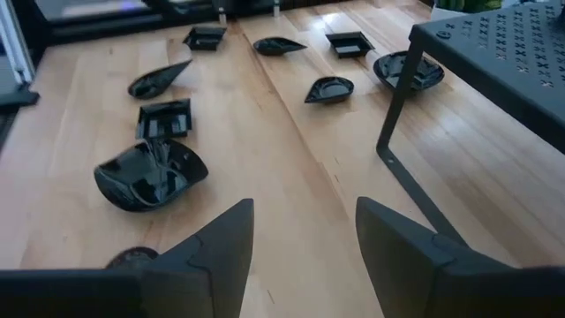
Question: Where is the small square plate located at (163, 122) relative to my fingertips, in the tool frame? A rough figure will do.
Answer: The gripper should go 151 mm left, 22 mm down and 241 mm forward.

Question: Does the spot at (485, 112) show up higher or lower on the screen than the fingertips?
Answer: The spot at (485, 112) is higher in the photo.

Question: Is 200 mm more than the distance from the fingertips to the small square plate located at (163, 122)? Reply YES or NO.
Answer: NO

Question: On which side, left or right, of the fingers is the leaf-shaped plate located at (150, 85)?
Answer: From what I can see, left.

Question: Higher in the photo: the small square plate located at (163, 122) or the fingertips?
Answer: The small square plate located at (163, 122) is higher in the photo.

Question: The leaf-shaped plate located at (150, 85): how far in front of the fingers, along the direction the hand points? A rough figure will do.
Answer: 305 mm along the approach axis.

